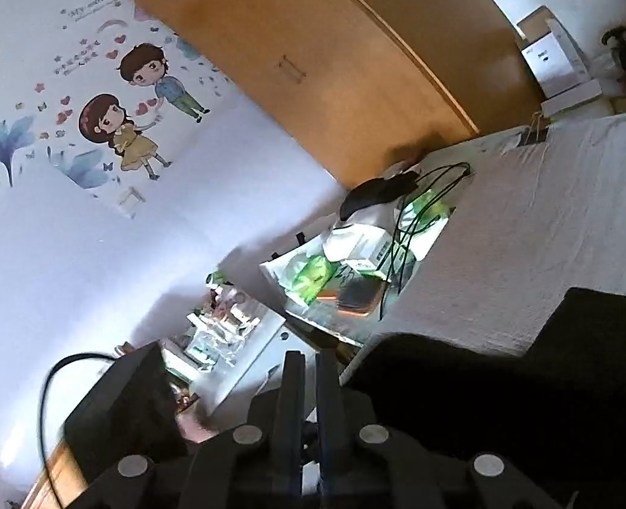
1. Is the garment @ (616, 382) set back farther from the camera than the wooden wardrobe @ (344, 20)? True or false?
False.
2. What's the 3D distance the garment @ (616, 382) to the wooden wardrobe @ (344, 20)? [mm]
Around 969 millimetres.
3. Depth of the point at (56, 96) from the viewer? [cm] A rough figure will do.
Around 120 centimetres.
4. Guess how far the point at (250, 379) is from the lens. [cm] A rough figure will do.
Around 104 centimetres.
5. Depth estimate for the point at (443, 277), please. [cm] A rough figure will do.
Around 41 centimetres.
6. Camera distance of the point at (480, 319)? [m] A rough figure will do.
Around 0.32 metres.
